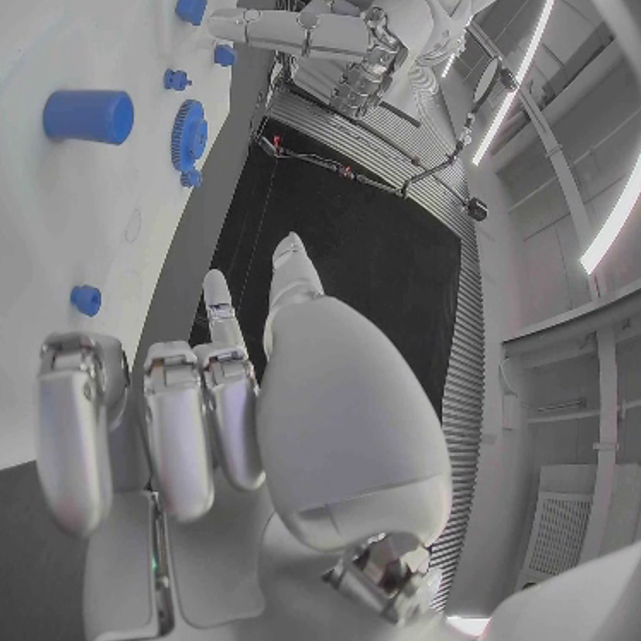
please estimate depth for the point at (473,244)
167.2 centimeters.
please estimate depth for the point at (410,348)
116.0 centimeters.
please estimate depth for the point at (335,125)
121.6 centimeters.
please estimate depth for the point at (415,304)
118.8 centimeters.
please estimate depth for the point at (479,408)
149.0 centimeters.
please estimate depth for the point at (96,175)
7.9 centimeters.
